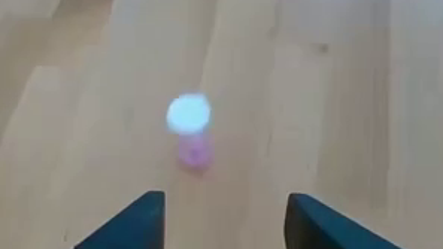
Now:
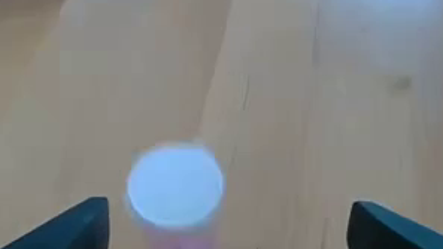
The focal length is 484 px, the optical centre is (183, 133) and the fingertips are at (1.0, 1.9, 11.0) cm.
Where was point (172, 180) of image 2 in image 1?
[186, 113]
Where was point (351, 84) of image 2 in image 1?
[291, 51]
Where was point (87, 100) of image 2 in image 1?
[134, 69]
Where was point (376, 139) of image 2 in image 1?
[302, 86]
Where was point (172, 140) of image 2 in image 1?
[185, 90]
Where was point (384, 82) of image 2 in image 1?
[310, 50]
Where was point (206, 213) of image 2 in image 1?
[202, 126]
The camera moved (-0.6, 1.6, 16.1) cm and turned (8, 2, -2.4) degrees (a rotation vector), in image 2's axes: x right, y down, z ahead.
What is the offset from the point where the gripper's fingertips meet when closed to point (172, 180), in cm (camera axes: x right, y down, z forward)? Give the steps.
Same point in image 1: (186, 113)
Lens distortion: small
Without the rotation = (186, 113) rotated by (-8, -2, 2.4) degrees = (168, 181)
Disparity in x = 168 - 172 = -4 px, too small to triangulate
Estimated depth ~ 13.5 cm
Right of the camera = (x - centre x) * depth / focal length = (172 - 183) * 13.5 / 484 = -0.3 cm
Down from the camera = (y - centre y) * depth / focal length = (180 - 133) * 13.5 / 484 = 1.3 cm
Offset = (right, down, depth) - fingertips = (-0.3, 1.3, 13.5) - (1.0, 1.9, 11.0) = (-1.3, -0.6, 2.5) cm
Between the fingers? no
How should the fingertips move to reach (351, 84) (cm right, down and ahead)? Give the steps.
Same point in image 1: (291, 51)
Lens distortion: small
Without the rotation = (291, 51) rotated by (-8, -2, 2.4) degrees = (274, 124)
Disparity in x = 274 - 351 = -77 px
Pixels from centre = 274 - 183 = 91 px
Depth = (focal length * move right - pixels from centre * move ahead) / disparity = (484 * (-0.6) - 91 * 16.1) / (-77) = (-290.4 - 1465.1) / (-77) = -1755.5 / (-77) = 22.8 cm
Right of the camera = (x - centre x) * depth / focal length = (351 - 183) * 22.8 / 484 = 7.9 cm
Down from the camera = (y - centre y) * depth / focal length = (84 - 133) * 22.8 / 484 = -2.3 cm
Offset = (right, down, depth) - fingertips = (7.9, -2.3, 22.8) - (1.0, 1.9, 11.0) = (6.9, -4.2, 11.8) cm
Between the fingers? no
